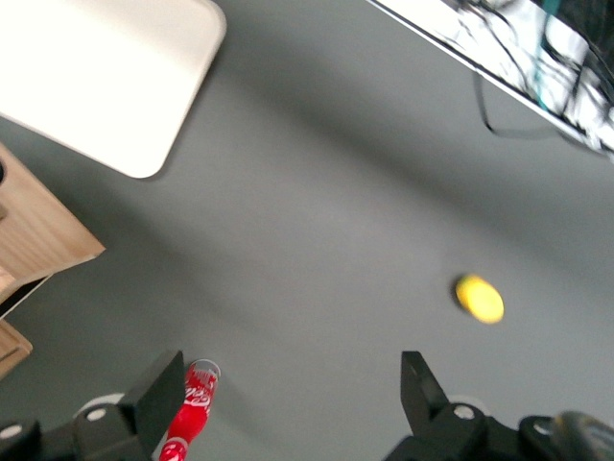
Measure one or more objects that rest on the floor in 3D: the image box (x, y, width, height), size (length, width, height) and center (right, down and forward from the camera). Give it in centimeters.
1. yellow ball: [456, 275, 49, 49], [9.1, 5.7, 2.1], [29.3, 11.7, 61.7] cm

